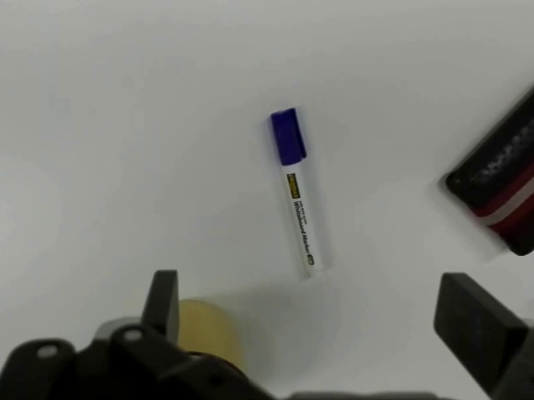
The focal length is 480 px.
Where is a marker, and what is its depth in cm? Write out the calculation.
Pixel: (283, 120)
Opposite edges: (283, 110), (317, 273)
Size in pixels = √((317 - 283)² + (273 - 110)²) = 167 px
Actual size ≈ 12.9 cm
Depth = focal length × actual size / size in pixels = 480 × 12.9 / 167 = 37.1 cm
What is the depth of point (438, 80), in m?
0.349
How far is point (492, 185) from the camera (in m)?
0.355
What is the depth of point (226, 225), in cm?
37.6
